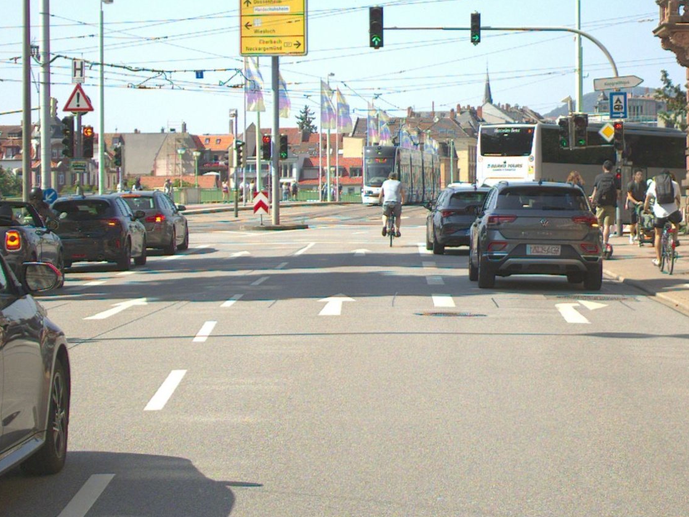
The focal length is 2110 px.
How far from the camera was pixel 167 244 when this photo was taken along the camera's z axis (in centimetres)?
4255

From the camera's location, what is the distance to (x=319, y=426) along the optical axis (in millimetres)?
12970

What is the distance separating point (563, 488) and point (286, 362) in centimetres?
717

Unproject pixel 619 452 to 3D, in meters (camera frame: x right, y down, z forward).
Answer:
(1.53, 1.07, 11.75)

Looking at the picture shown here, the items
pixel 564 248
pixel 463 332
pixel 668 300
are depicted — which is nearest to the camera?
pixel 463 332

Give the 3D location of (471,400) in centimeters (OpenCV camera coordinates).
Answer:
(87, 96, 1446)

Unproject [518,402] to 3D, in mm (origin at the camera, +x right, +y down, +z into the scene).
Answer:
(1183, 970, 14304)

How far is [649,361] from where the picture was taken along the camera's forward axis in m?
17.8

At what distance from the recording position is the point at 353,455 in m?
11.6

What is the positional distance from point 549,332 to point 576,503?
10.8 m

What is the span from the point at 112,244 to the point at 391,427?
26505mm

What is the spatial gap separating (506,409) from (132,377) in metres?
3.61

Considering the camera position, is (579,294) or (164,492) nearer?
(164,492)

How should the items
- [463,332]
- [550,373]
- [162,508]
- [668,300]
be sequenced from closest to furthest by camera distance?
[162,508] < [550,373] < [463,332] < [668,300]

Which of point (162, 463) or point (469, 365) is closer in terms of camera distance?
point (162, 463)

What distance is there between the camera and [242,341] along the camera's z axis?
19.5 m

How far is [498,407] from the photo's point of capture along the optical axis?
1406 cm

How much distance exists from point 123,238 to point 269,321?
57.3 feet

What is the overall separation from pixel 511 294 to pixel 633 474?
16.6m

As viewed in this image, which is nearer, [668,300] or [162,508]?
[162,508]

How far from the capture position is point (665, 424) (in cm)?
1321

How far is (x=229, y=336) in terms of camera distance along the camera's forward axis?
2018 cm

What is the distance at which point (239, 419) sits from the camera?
43.8 feet
